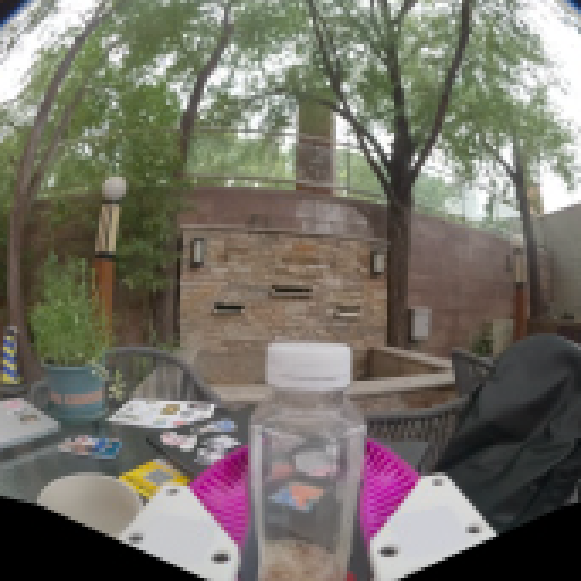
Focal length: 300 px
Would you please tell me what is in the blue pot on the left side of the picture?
A leafy green plant
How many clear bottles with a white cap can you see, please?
Just one
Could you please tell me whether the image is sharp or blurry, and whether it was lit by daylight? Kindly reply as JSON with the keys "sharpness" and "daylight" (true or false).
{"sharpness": "blurry", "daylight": true}
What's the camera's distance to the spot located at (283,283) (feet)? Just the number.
10
